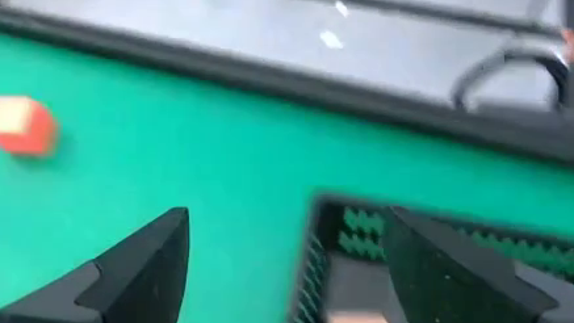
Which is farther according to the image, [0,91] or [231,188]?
[0,91]

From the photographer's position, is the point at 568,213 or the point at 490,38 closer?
the point at 568,213

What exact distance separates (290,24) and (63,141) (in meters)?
1.379

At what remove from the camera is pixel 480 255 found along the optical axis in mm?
79

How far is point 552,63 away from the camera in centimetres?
111.1

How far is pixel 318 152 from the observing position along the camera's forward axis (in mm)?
292

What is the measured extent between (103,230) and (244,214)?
3.65 inches

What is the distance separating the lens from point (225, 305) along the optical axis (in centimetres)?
24.1

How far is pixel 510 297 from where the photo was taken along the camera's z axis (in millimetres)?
65

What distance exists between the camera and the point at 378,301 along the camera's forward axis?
0.242m

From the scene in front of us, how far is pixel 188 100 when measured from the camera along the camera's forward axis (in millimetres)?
317

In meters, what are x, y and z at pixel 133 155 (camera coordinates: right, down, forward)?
(-0.110, -0.004, 0.294)

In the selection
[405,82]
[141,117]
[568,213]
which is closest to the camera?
[568,213]

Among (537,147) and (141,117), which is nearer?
(537,147)

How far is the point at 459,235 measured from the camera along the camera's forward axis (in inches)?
3.50

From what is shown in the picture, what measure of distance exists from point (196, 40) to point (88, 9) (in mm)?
517

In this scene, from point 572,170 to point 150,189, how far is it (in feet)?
0.877

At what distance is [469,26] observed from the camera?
154.2 centimetres

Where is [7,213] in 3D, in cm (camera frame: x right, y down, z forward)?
(-19.1, 3.6, 27.1)

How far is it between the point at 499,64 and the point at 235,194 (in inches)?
41.17

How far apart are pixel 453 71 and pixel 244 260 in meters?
1.359

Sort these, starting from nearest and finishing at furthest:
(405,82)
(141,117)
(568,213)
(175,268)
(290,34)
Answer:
1. (175,268)
2. (568,213)
3. (141,117)
4. (405,82)
5. (290,34)

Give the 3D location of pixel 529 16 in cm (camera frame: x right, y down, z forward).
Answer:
(84.9, -51.3, 156.7)
